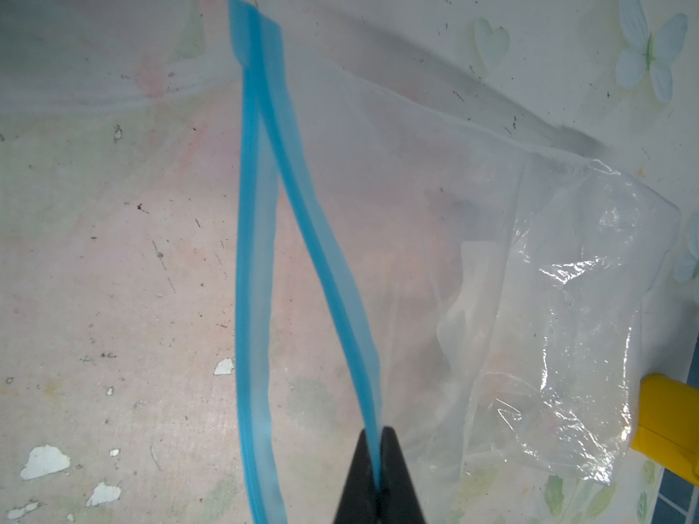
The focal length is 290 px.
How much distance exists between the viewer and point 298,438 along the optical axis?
211 mm

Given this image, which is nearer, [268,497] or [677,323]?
[268,497]

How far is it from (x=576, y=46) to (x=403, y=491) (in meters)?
0.341

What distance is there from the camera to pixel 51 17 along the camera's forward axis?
162mm

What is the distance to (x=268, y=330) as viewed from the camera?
0.656ft

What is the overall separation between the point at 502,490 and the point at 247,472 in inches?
9.46

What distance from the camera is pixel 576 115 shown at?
253mm

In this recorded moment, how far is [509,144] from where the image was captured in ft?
0.773

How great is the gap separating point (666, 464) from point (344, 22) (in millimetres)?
481

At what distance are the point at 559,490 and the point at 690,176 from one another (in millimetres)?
359

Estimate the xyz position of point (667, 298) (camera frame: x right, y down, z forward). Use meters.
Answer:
(0.372, 0.039, 0.313)

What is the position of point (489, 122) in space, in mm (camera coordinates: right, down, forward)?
(112, -103, 230)

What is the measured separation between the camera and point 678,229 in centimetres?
30.3

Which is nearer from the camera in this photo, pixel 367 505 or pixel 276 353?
pixel 367 505

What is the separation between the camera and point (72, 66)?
0.541ft

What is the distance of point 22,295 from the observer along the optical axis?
16.7 centimetres

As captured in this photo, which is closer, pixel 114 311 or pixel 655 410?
pixel 114 311
